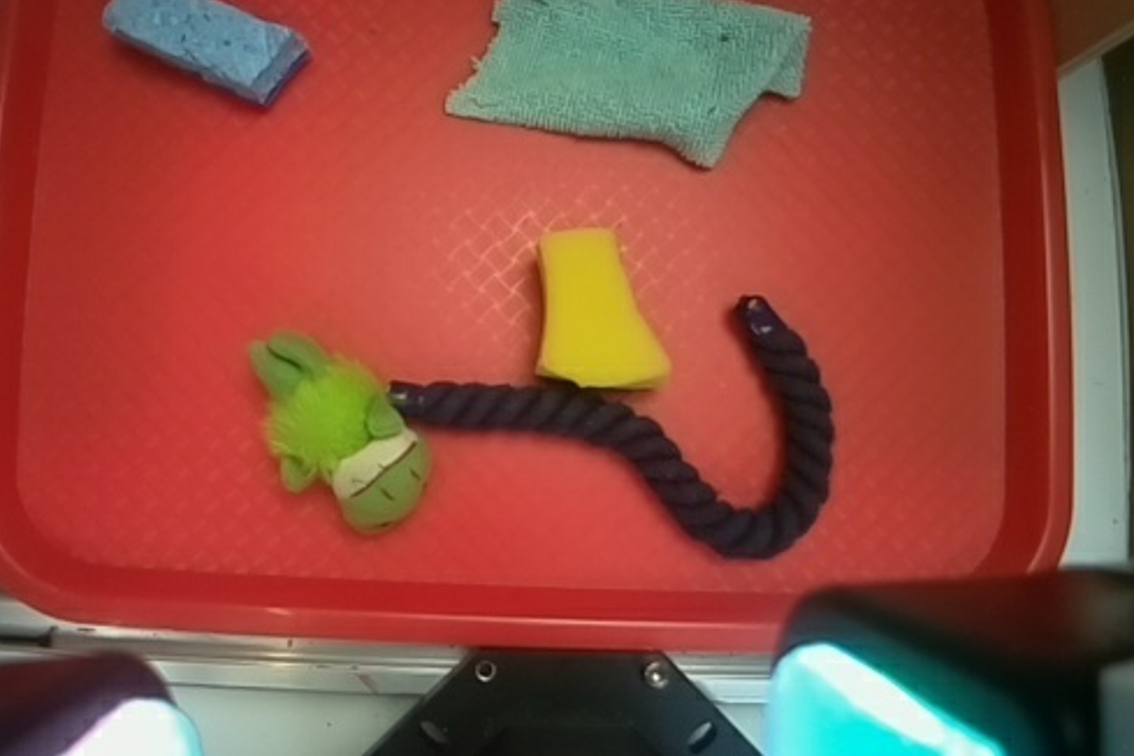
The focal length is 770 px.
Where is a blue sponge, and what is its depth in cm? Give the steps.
Position in the image: (205, 33)
Edge pixels: (188, 72), (221, 1)
Size in pixels = √((221 − 188)² + (72 − 1)²) = 78 px
Actual size ≈ 2.9 cm
Depth = focal length × actual size / size in pixels = 770 × 2.9 / 78 = 28.6 cm
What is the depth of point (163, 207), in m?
0.276
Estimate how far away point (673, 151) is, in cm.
27.3
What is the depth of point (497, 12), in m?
0.275
